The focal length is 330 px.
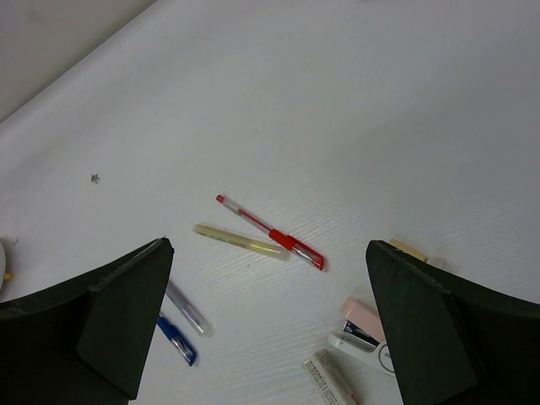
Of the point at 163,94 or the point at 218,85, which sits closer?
the point at 218,85

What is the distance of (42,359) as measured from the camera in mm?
67

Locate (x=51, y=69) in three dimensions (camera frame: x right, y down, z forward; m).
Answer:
(-0.399, -0.243, 0.607)

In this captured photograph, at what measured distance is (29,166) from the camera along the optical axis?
59.2cm

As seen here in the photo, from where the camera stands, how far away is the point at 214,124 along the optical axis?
41.9 centimetres

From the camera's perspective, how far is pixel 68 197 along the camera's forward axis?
517mm

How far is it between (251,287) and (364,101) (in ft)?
0.726

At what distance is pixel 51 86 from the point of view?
0.629 m

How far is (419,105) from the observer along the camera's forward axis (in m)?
0.311

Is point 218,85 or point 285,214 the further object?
point 218,85

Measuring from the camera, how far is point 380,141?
12.56 inches

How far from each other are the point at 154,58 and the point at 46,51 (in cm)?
22.5

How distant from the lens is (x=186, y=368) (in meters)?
0.352

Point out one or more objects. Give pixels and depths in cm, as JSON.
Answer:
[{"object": "white eraser block", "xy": [331, 380], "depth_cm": 26.0}, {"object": "pink-and-white block", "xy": [365, 319], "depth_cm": 26.6}, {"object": "blue pen", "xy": [175, 339], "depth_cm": 35.7}, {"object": "beige pen", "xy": [239, 241], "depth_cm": 35.2}, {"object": "red pen", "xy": [272, 234], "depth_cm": 33.8}, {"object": "silver pen", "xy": [188, 309], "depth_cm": 36.3}]

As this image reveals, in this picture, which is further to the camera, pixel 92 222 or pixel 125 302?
pixel 92 222

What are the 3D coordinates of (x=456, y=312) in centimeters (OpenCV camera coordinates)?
(4.5, 2.6, 7.7)

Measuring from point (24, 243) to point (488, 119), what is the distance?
2.149ft

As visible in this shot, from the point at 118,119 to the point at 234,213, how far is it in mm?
276
